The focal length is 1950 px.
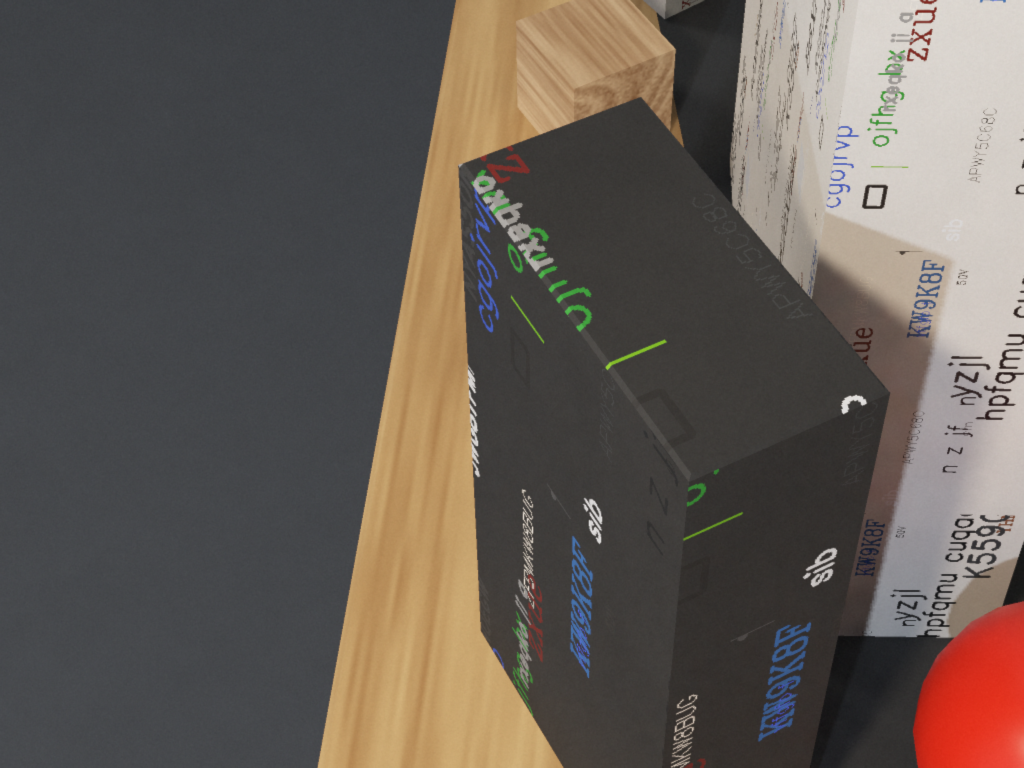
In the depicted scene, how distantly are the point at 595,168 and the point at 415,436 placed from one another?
175 millimetres

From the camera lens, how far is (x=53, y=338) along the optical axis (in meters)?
1.720

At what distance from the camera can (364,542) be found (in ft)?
1.608

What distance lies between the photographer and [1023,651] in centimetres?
40.4

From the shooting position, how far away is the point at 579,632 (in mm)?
394

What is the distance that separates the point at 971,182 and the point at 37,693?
1.254 metres

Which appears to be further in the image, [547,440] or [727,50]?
[727,50]

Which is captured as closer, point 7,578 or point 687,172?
point 687,172

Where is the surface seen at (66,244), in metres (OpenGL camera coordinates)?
(-0.409, 0.128, -1.792)

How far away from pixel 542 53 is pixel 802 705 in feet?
0.776

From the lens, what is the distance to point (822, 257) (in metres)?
0.368

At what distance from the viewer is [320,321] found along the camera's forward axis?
1728mm

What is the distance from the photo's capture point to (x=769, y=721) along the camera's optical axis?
1.267ft

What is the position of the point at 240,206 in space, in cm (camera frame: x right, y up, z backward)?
(-25.3, 16.6, -182.1)

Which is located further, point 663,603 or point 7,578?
point 7,578

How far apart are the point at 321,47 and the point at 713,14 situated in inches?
54.59

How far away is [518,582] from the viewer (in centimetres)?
42.3

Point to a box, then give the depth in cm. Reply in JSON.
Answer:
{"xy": [655, 454], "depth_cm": 31.5}
